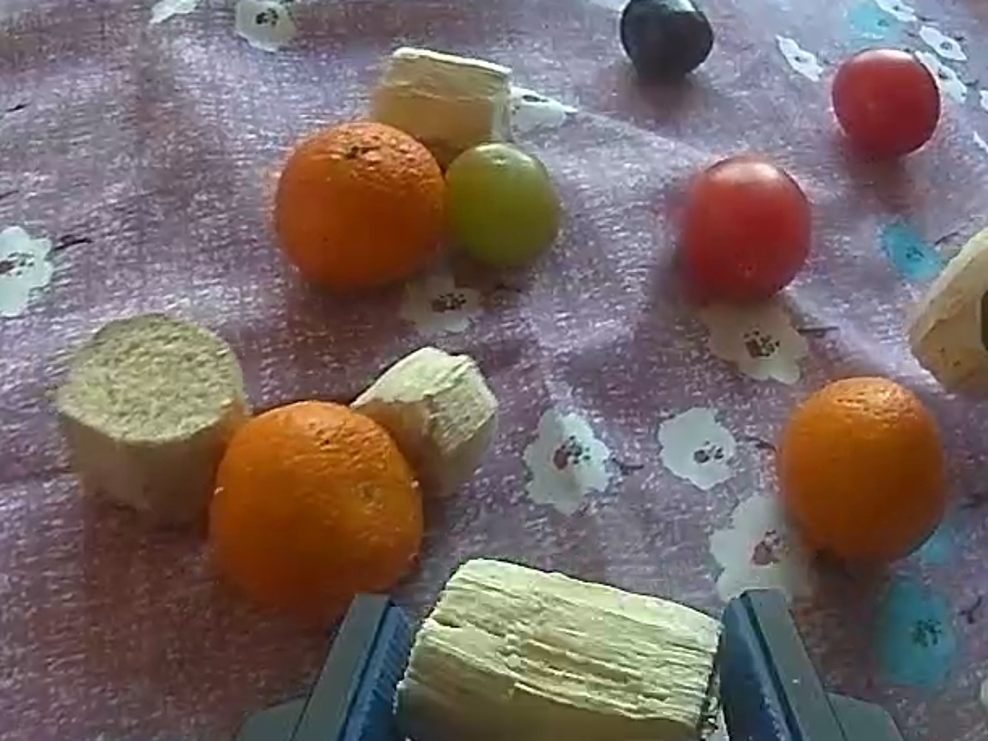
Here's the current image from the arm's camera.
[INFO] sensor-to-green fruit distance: 0.214 m
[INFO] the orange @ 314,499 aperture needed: 0.034 m
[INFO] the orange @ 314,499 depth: 0.146 m
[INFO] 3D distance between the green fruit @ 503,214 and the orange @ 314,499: 0.090 m
